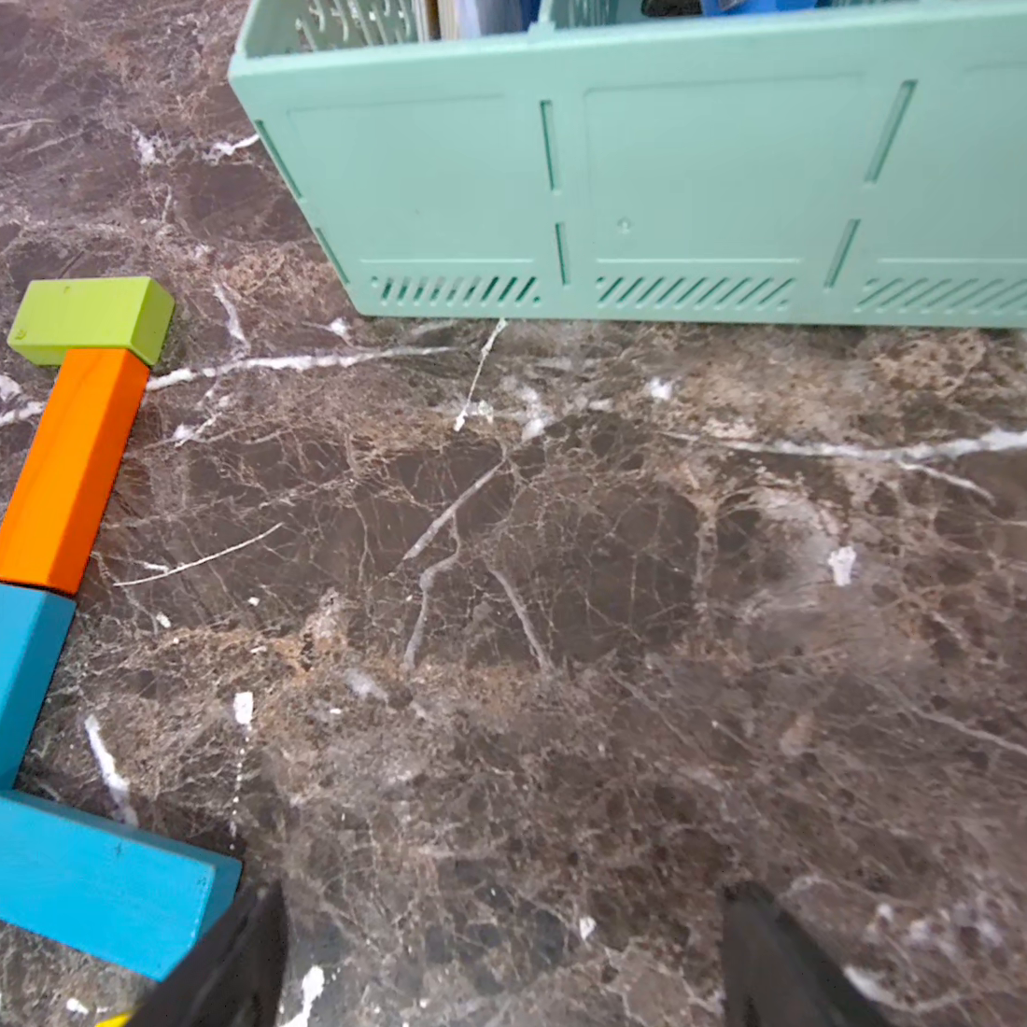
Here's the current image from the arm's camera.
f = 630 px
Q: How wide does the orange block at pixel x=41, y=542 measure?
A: Around 3.2 cm.
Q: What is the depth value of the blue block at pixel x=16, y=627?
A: Around 21.2 cm.
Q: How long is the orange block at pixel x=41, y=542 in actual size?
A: Around 8.9 cm.
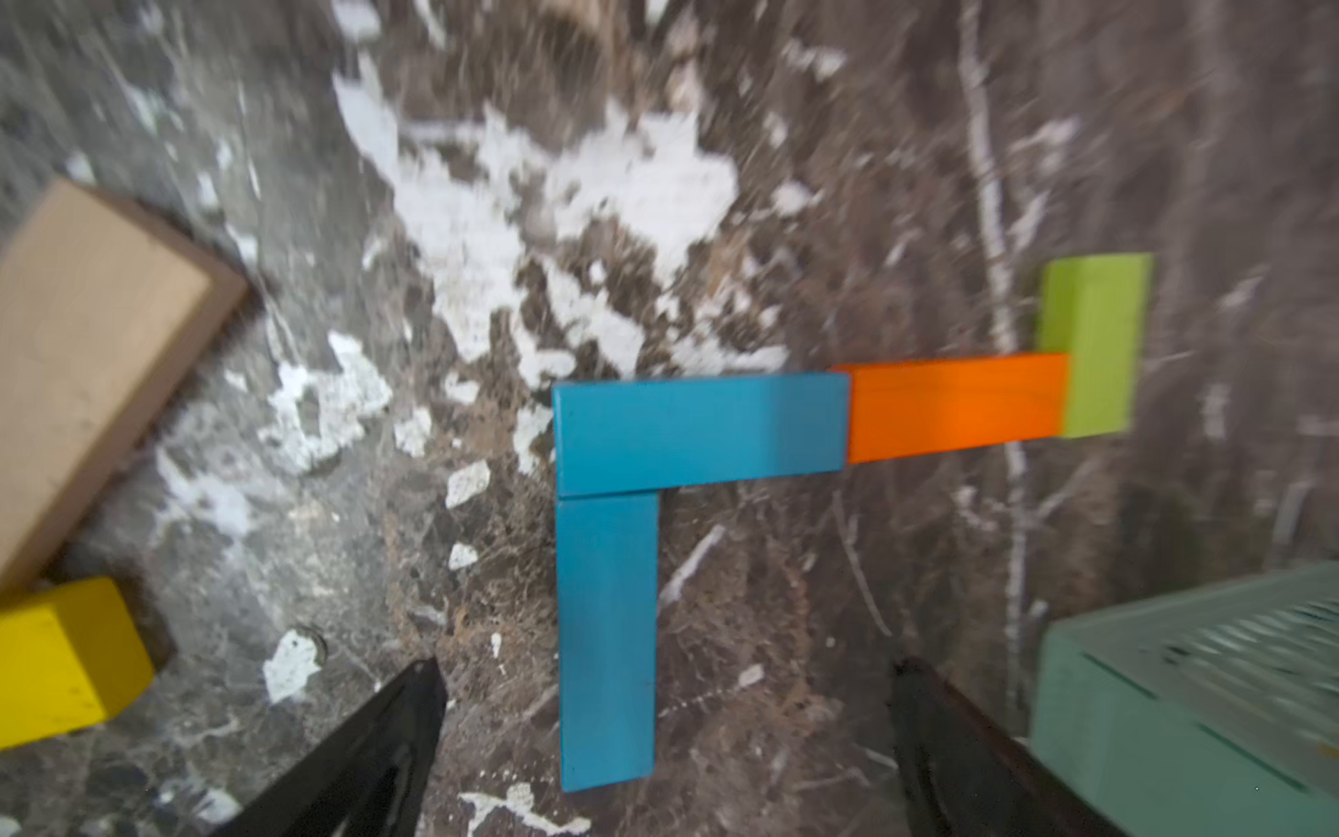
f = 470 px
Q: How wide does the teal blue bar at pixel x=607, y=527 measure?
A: Around 2.9 cm.
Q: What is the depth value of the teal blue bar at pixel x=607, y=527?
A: Around 13.4 cm.
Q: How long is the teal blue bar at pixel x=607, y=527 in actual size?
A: Around 8.9 cm.
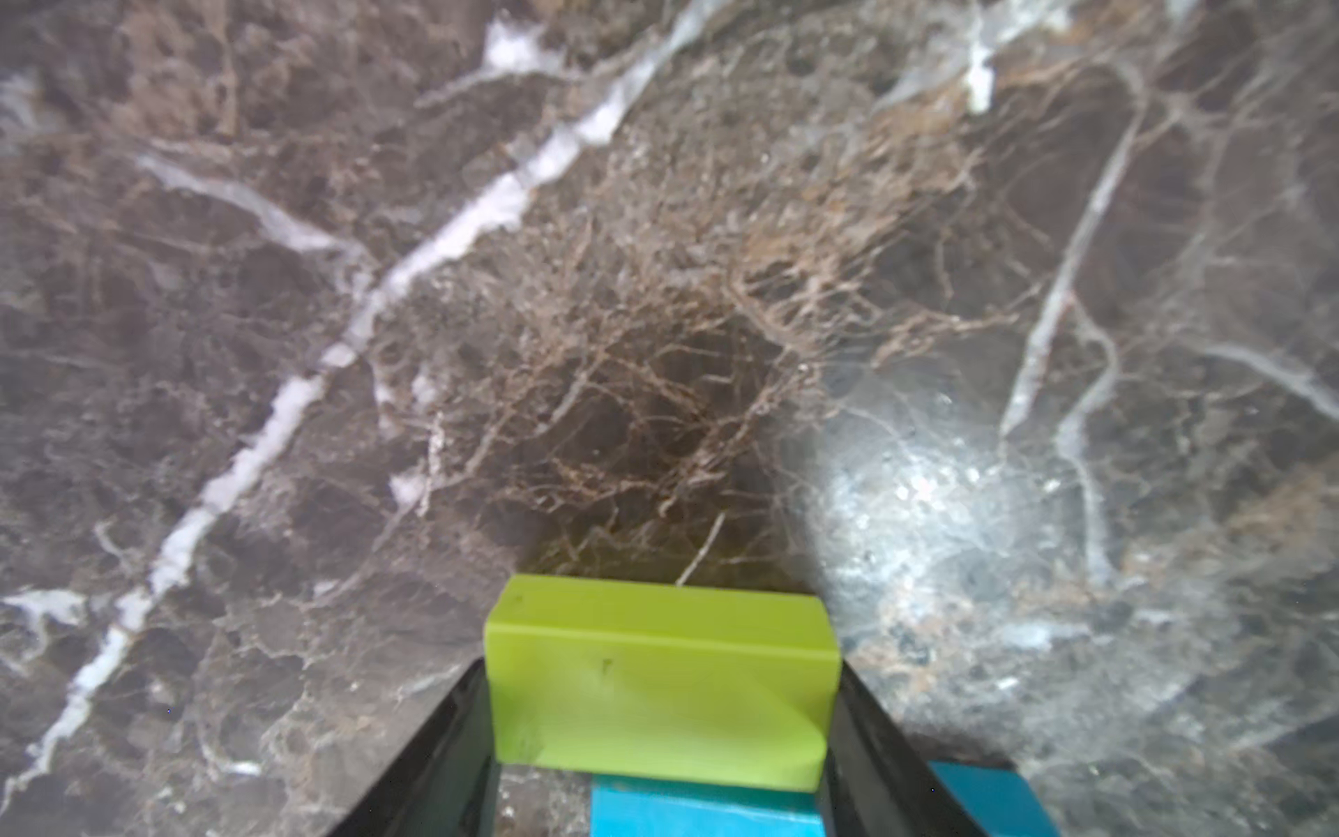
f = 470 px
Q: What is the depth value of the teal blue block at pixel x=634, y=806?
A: Around 8.9 cm.
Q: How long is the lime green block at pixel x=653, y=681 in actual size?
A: Around 6.0 cm.
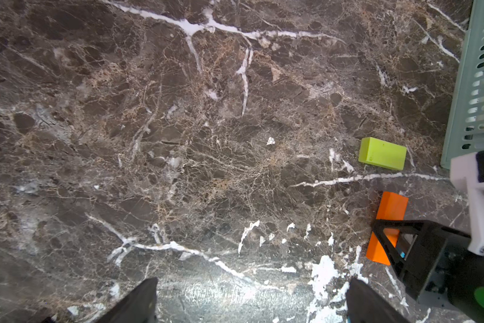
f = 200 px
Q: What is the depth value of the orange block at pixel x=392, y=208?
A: Around 26.5 cm.
